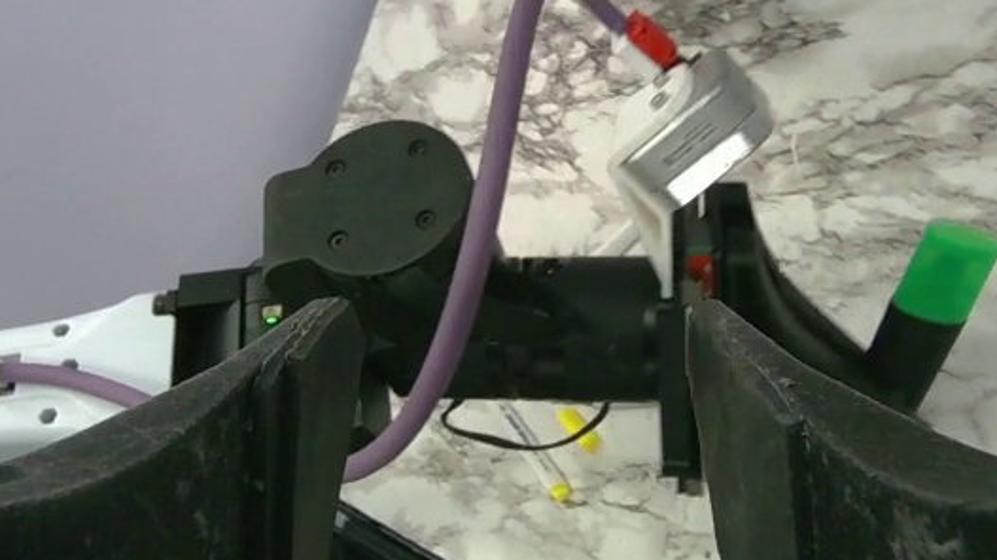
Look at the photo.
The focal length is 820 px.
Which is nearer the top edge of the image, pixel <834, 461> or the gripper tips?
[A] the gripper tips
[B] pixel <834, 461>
[A] the gripper tips
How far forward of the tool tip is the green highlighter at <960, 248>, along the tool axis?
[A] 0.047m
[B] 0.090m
[B] 0.090m
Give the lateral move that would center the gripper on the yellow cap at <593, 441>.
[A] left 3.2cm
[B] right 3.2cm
[B] right 3.2cm
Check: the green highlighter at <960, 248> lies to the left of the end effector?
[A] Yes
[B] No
[B] No
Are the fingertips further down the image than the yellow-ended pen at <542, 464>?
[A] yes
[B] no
[B] no
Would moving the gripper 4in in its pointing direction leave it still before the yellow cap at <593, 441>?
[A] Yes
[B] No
[A] Yes
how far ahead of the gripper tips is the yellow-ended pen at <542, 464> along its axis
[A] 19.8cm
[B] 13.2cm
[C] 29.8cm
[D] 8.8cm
[B] 13.2cm
